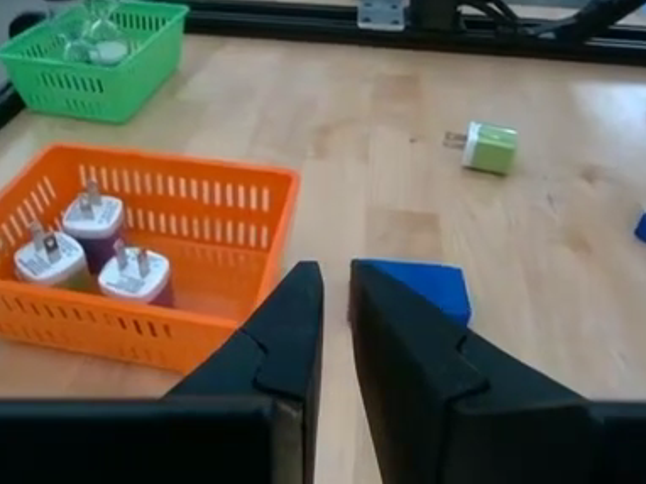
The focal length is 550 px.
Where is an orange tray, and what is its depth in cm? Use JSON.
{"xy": [207, 205], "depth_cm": 31.8}
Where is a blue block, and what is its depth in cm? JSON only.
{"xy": [433, 280], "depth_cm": 29.0}
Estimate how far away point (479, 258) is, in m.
0.33
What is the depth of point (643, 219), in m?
0.34
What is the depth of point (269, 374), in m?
0.06
